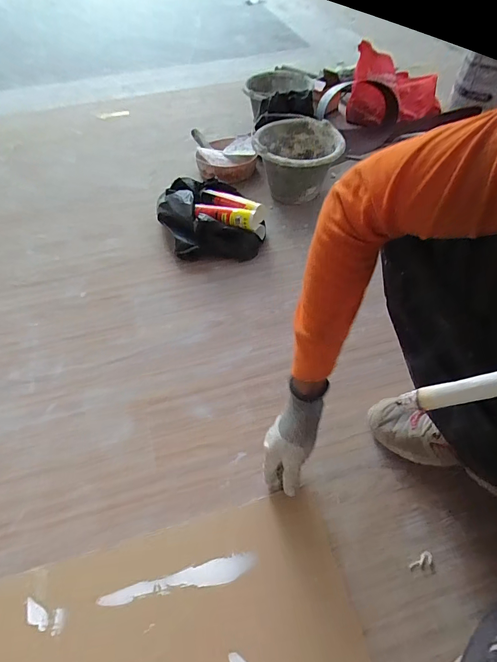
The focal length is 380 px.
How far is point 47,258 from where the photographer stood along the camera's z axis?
105.2 centimetres

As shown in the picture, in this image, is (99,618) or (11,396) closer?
(99,618)

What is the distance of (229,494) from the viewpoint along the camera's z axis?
65.2 cm

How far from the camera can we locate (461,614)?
0.54 meters

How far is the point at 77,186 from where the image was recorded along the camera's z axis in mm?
1256

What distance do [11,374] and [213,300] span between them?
18.56 inches

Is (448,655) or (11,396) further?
(11,396)

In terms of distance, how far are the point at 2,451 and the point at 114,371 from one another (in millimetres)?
245

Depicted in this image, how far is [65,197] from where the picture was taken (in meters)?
1.23

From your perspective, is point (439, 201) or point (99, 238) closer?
point (439, 201)

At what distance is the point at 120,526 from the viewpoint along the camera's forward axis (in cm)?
62.9

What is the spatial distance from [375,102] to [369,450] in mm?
1213

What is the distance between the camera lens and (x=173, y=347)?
0.85 m

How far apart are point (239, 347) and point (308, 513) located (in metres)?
0.36

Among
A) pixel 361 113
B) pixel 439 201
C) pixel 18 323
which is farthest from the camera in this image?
pixel 361 113

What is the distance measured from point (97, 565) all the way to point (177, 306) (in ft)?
1.78

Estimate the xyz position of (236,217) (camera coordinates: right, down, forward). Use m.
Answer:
(-0.031, -0.285, 0.958)

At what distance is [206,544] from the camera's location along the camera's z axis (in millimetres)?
598

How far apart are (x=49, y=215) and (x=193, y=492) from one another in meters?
0.97

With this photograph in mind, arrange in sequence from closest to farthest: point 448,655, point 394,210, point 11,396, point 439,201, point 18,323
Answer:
point 439,201
point 394,210
point 448,655
point 11,396
point 18,323

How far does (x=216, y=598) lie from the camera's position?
1.822 feet

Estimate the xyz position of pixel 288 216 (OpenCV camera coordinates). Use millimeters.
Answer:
(120, -341, 1138)

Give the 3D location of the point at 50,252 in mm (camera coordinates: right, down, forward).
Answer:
(-552, -219, 1064)
